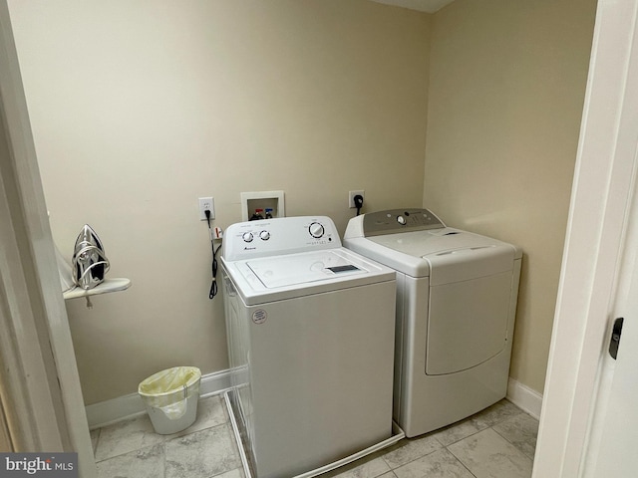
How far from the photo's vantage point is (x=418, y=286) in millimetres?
1454

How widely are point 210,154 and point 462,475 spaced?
192cm

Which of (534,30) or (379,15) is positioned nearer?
(534,30)

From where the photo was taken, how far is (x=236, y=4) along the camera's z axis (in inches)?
66.4

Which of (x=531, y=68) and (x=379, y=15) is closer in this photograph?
(x=531, y=68)

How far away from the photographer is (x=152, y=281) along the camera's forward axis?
1.78 m

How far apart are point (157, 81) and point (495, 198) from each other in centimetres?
186

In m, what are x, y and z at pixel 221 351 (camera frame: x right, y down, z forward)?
(-0.58, 0.67, 2.01)

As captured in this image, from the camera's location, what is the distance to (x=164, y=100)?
5.38ft

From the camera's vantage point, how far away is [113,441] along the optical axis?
1.68 m

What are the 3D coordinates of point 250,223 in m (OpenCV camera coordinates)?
(-0.36, -0.08, 1.76)

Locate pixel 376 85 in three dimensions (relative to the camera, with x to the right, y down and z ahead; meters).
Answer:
(0.36, -0.96, 2.08)

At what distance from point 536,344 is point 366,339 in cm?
98

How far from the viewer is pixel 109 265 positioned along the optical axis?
1.53m

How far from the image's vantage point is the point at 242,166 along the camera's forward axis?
185cm

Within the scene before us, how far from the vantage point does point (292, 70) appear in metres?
1.86

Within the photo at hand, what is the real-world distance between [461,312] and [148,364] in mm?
1660

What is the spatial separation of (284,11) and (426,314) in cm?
171

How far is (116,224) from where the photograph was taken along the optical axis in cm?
166

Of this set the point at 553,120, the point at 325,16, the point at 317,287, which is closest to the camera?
the point at 317,287

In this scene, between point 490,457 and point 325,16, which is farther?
point 325,16

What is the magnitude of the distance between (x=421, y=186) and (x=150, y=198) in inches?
67.9

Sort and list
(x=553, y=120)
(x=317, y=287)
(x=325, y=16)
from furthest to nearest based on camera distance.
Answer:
(x=325, y=16), (x=553, y=120), (x=317, y=287)
